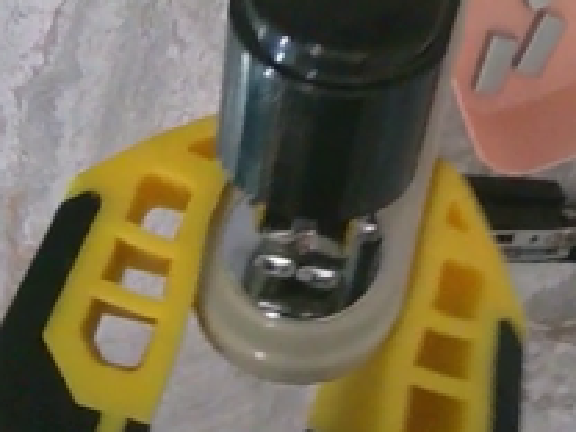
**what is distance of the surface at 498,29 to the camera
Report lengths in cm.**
32.7 centimeters

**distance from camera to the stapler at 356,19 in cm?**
9.1 centimeters

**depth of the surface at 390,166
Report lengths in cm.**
10.0 centimeters

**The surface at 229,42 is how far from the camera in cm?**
9.5 centimeters

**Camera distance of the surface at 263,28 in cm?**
9.0 centimeters

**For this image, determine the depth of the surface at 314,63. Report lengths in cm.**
8.9 centimeters

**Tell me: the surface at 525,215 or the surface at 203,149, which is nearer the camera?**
the surface at 203,149

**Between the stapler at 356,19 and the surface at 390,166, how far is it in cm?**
1.9 centimeters

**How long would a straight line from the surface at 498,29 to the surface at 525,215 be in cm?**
8.4 centimeters

